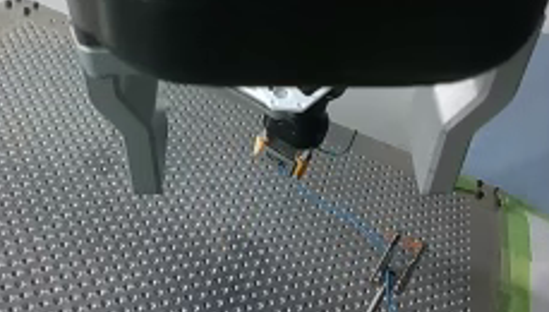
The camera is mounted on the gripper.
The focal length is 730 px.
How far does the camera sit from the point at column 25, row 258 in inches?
28.1 inches
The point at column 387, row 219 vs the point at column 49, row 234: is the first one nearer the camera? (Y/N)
N
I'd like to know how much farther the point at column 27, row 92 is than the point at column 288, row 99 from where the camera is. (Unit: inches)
9.5 inches
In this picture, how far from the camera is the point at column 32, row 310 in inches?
26.2 inches
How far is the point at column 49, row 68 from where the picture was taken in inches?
39.5 inches
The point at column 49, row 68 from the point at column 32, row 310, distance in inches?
17.3 inches
